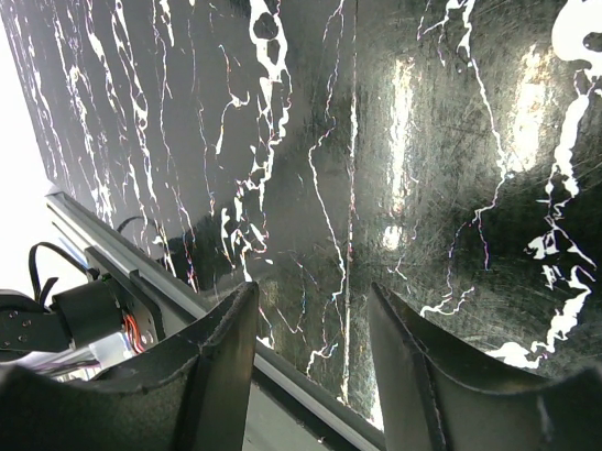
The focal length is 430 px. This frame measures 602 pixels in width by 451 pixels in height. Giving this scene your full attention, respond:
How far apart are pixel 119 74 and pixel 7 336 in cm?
25.5

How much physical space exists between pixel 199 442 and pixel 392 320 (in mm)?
53

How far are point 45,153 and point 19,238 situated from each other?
0.600 feet

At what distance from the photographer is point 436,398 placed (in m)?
0.07

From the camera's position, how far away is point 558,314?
12.5 cm

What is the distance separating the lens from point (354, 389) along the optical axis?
213 millimetres

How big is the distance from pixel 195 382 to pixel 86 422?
0.03m

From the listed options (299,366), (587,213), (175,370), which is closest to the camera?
(175,370)

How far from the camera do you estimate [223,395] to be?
0.315 ft

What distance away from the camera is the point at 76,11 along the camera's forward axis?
35.4 cm

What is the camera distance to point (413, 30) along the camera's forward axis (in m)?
0.14

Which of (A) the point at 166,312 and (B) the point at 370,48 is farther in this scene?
(A) the point at 166,312

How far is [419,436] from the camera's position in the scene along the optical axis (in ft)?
0.25

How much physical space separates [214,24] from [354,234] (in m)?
0.13

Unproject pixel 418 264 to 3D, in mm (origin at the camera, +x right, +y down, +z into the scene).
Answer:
(44, 15, 160)

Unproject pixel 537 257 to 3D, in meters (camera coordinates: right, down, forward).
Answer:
(0.071, 0.010, 0.125)

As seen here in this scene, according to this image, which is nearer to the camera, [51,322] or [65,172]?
[51,322]

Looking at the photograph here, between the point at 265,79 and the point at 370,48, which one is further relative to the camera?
the point at 265,79

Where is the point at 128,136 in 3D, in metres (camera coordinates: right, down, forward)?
(-0.137, -0.070, 0.347)

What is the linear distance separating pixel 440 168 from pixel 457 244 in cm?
2.6

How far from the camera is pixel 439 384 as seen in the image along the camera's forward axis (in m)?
0.07

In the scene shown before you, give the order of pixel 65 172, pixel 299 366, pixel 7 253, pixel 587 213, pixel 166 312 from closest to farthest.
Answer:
pixel 587 213 → pixel 299 366 → pixel 166 312 → pixel 65 172 → pixel 7 253

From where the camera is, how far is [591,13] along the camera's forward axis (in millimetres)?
100
